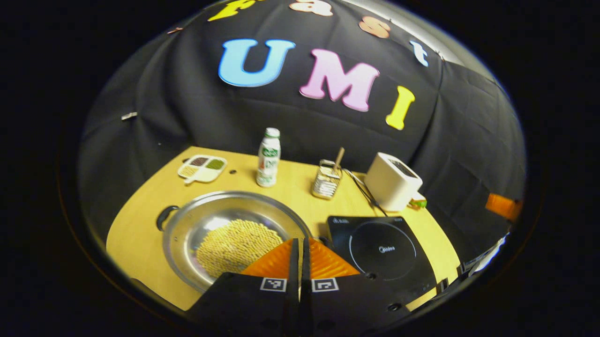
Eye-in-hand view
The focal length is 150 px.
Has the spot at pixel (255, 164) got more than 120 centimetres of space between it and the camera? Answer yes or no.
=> no
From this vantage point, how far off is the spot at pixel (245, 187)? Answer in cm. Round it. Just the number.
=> 46
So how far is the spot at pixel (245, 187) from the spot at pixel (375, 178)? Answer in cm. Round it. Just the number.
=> 49
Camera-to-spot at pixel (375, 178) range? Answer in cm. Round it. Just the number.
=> 56
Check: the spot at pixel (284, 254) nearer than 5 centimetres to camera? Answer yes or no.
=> no
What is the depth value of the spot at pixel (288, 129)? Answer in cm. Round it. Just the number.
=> 70
